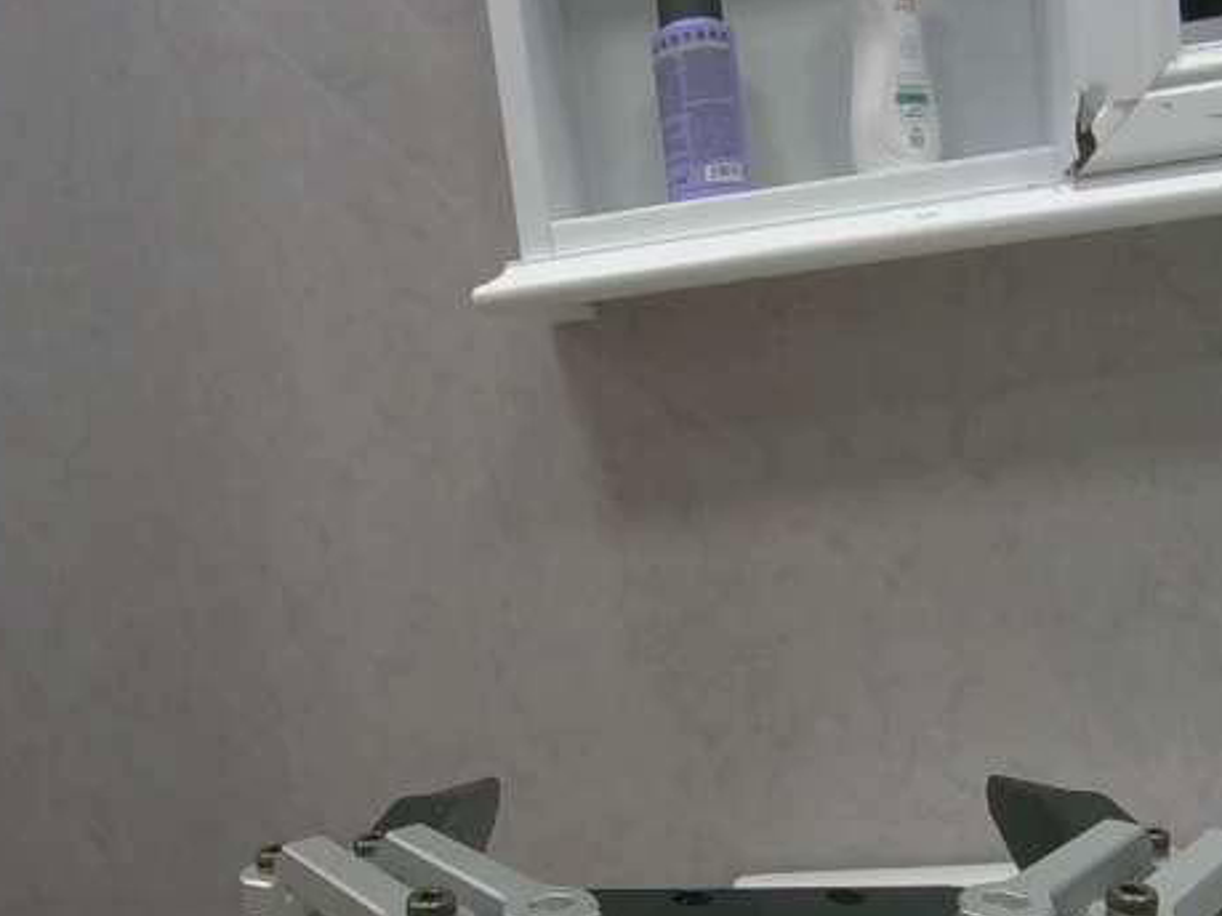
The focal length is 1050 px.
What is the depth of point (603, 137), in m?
0.601
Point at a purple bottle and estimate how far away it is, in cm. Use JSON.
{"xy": [701, 86], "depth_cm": 55.3}
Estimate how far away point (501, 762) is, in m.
0.696
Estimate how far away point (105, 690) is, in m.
0.727
